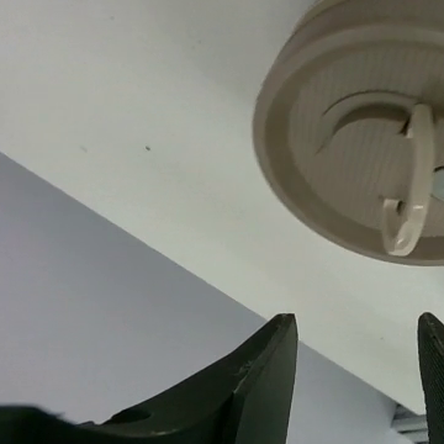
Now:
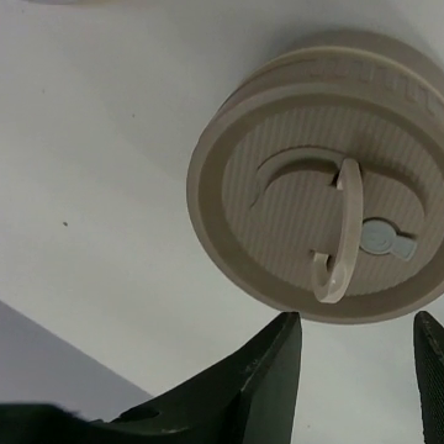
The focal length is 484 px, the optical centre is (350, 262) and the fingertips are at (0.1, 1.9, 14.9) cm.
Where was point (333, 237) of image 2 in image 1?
[402, 186]
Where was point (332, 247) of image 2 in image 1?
[402, 194]
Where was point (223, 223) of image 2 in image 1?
[292, 167]
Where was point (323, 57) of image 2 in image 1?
out of view
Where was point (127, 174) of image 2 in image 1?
[198, 101]
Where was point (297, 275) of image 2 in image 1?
[368, 218]
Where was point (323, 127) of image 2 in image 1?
[394, 71]
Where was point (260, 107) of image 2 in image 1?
[325, 53]
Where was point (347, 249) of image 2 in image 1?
[415, 203]
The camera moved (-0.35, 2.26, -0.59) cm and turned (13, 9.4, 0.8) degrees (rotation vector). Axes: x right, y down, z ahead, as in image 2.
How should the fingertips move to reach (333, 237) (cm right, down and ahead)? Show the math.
Same point in image 1: (402, 186)
Lens distortion: small
With the camera's turn undone = (402, 186) rotated by (-13, -9.4, -0.8) degrees = (322, 297)
Shift in y = 297 - 237 = 60 px
Pixels from centre = 297 - 262 = 35 px
Depth = (focal length · move down - pixels from centre · move ahead) / shift = (484 · 2.26 - 35 · (-0.59)) / 60 = (1093.84 - (-20.65)) / 60 = 1114.49 / 60 = 18.6 cm
Right of the camera = (x - centre x) · depth / focal length = (333 - 350) · 18.6 / 484 = -0.7 cm
Down from the camera = (y - centre y) · depth / focal length = (237 - 262) · 18.6 / 484 = -1.0 cm
Offset = (right, down, depth) - fingertips = (-0.7, -1.0, 18.6) - (0.1, 1.9, 14.9) = (-0.8, -2.9, 3.7) cm
If I closed now, would that point be between the fingertips? no
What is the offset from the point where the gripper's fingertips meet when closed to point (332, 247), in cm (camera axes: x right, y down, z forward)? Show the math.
Same point in image 1: (402, 194)
Lens distortion: small
With the camera's turn undone = (402, 194) rotated by (-13, -9.4, -0.8) degrees = (322, 305)
Shift in y = 305 - 247 = 58 px
Pixels from centre = 305 - 262 = 43 px
Depth = (focal length · move down - pixels from centre · move ahead) / shift = (484 · 2.26 - 43 · (-0.59)) / 58 = (1093.84 - (-25.37)) / 58 = 1119.21 / 58 = 19.3 cm
Right of the camera = (x - centre x) · depth / focal length = (332 - 350) · 19.3 / 484 = -0.7 cm
Down from the camera = (y - centre y) · depth / focal length = (247 - 262) · 19.3 / 484 = -0.6 cm
Offset = (right, down, depth) - fingertips = (-0.7, -0.6, 19.3) - (0.1, 1.9, 14.9) = (-0.8, -2.5, 4.4) cm
If I closed now, would that point be between the fingertips? no
